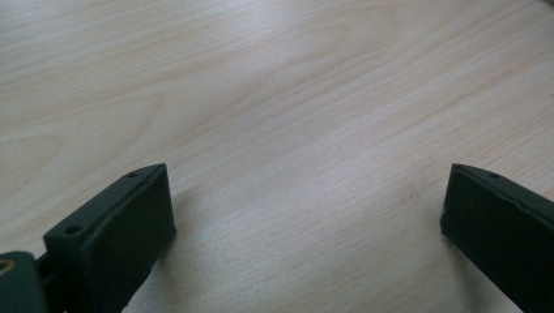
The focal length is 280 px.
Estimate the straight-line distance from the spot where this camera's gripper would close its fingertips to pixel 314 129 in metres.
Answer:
0.022

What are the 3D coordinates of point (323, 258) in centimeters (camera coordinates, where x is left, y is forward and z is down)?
(-1.6, 9.8, 3.6)

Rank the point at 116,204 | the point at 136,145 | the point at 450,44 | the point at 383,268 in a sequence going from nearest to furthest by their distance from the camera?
the point at 116,204, the point at 383,268, the point at 136,145, the point at 450,44

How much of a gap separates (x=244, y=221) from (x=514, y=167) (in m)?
0.110

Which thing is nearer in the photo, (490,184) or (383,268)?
(490,184)

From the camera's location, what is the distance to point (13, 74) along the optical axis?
13.7 cm

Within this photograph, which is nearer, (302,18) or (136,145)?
(136,145)

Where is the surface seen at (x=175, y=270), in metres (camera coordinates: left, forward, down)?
(0.035, 0.097, 0.039)

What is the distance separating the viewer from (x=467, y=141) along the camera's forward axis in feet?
0.389

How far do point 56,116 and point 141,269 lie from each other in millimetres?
97

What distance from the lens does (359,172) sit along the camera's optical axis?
11.3 centimetres

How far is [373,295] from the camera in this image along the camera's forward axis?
0.093 m

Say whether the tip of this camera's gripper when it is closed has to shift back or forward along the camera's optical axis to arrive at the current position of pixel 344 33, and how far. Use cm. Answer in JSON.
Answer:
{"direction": "forward", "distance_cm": 3.5}

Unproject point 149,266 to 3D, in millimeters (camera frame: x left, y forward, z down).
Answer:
(34, 75, 29)

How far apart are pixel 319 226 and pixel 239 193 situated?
1.28 inches

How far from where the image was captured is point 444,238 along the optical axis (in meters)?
0.101

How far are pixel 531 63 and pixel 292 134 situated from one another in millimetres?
124

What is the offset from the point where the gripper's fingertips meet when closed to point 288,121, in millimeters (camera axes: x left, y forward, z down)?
(5, 10, -23)

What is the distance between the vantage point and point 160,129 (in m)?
0.123

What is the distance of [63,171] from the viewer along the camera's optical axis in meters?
0.114

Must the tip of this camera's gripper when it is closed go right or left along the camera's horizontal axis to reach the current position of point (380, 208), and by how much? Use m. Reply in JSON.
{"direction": "right", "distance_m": 0.029}

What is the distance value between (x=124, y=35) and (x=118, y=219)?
4.91 inches

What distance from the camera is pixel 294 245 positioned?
0.330ft

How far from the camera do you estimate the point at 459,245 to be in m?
0.083

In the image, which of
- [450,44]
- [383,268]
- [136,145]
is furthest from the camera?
[450,44]

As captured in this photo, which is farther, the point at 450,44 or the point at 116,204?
the point at 450,44
